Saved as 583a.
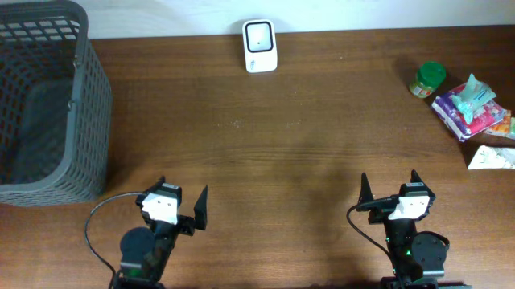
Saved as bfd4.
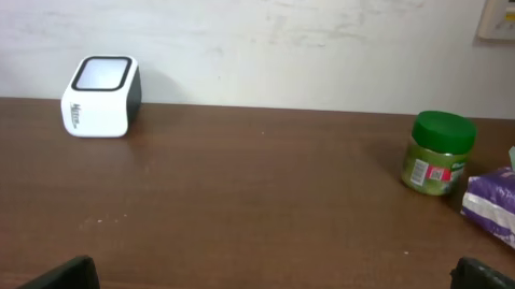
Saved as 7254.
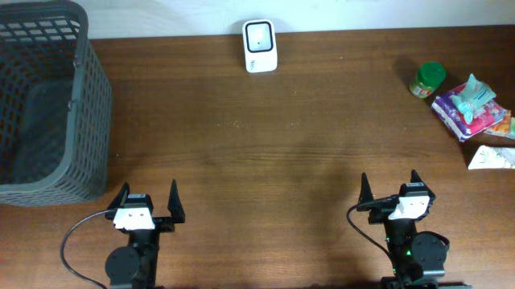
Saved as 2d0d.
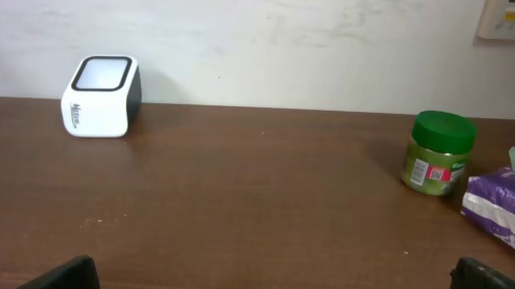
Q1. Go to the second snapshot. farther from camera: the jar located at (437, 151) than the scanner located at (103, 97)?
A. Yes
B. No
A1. B. No

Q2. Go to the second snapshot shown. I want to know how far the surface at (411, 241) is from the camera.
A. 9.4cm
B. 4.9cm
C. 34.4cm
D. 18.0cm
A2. C. 34.4cm

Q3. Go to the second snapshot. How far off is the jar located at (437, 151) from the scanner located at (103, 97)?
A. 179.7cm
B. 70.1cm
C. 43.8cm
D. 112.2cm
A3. C. 43.8cm

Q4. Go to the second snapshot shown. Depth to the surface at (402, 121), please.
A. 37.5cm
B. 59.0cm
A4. B. 59.0cm

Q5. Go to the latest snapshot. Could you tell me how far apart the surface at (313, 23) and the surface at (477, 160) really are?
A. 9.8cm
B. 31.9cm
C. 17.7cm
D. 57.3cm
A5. B. 31.9cm

